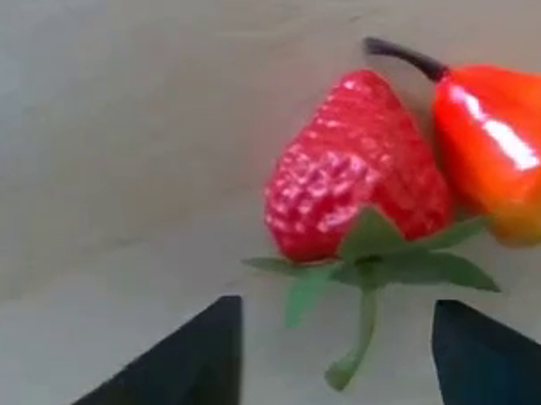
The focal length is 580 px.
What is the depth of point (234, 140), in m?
0.110
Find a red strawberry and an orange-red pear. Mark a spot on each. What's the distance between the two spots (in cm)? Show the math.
Red strawberry: pixel (347, 172), depth ≈ 8.7 cm
Orange-red pear: pixel (538, 150), depth ≈ 9.2 cm
Offset in the image plane ≈ 3.2 cm
Depth offset = 9.2 - 8.7 = 0.5 cm
Distance = √(offset in the image plane² + depth offset²) = √(3.2² + 0.5²) = 3.2 cm
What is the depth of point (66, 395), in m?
0.122
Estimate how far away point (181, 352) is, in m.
0.079
